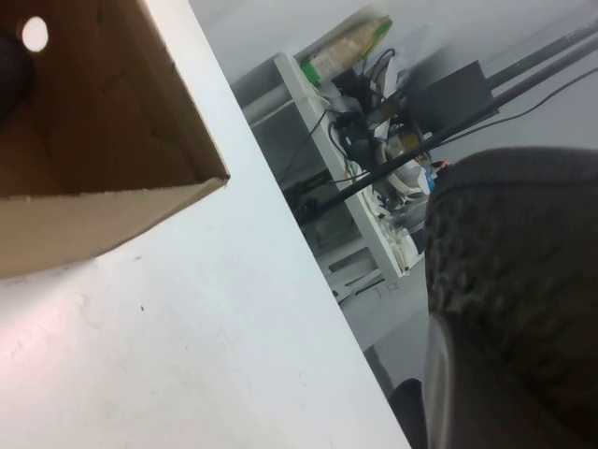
How far away does the surface at (x=553, y=53) sit from the point where this was shot?
1. 132.6 centimeters 2. 88.5 centimeters 3. 198.5 centimeters 4. 59.1 centimeters
3.
In terms of distance to the camera, which is greater: the surface at (x=177, y=415) or the surface at (x=304, y=80)?
1. the surface at (x=177, y=415) 2. the surface at (x=304, y=80)
2.
camera to the surface at (x=276, y=85) distance pls
1. 84.6 centimeters 2. 380.0 centimeters 3. 230.3 centimeters 4. 139.6 centimeters
4.
Quick one: depth of the surface at (x=22, y=257)?
1. 32.7 centimeters 2. 9.1 centimeters 3. 17.3 centimeters 4. 61.8 centimeters
1.
Depth to the surface at (x=83, y=253), please.
1. 39.9 centimeters 2. 81.4 centimeters
1.
How far back from the lens is the surface at (x=159, y=229)?
1. 11.1 centimeters 2. 52.7 centimeters 3. 31.4 centimeters 4. 18.7 centimeters
2.
how far is the surface at (x=159, y=229) from the surface at (x=177, y=415) in real life
1. 17.4 centimeters 2. 8.0 centimeters
1.
